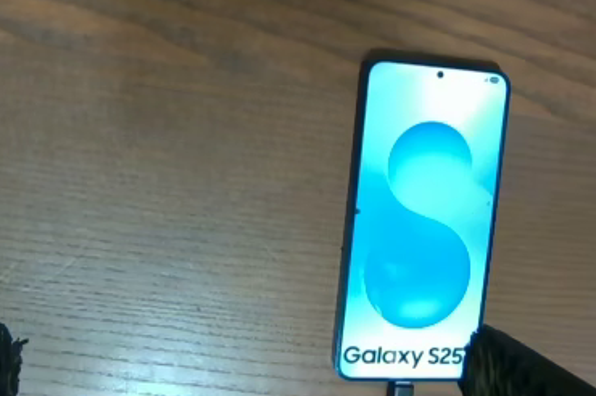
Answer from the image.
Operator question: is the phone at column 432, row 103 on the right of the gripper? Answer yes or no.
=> Yes
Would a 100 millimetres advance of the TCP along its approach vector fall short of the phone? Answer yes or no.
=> Yes
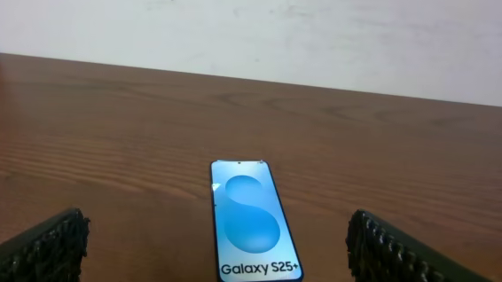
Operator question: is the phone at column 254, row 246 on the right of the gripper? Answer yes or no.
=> Yes
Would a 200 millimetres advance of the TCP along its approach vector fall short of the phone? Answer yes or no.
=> No
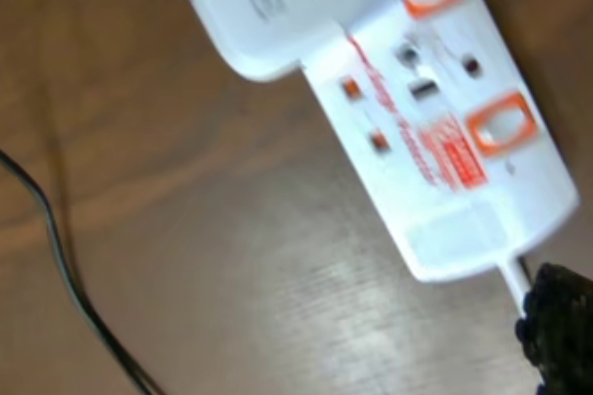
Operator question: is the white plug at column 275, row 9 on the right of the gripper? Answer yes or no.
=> Yes
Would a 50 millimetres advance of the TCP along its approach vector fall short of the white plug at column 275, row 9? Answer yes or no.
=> Yes
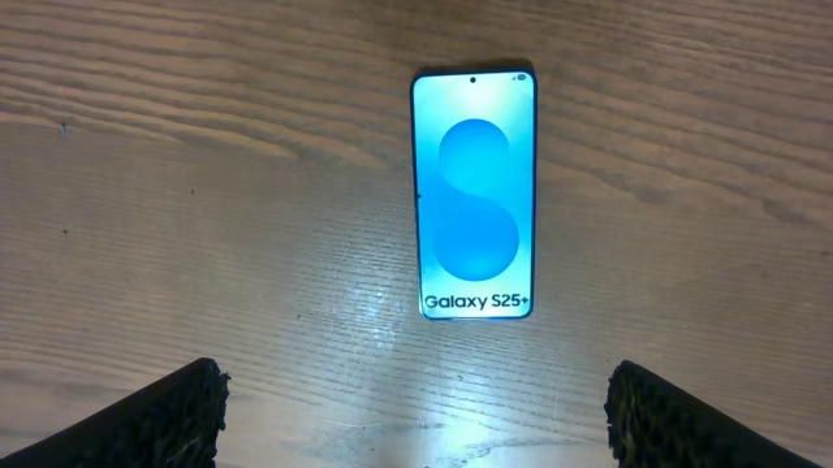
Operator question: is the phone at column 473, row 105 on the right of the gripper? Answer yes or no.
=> Yes
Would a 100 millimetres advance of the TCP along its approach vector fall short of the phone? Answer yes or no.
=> Yes
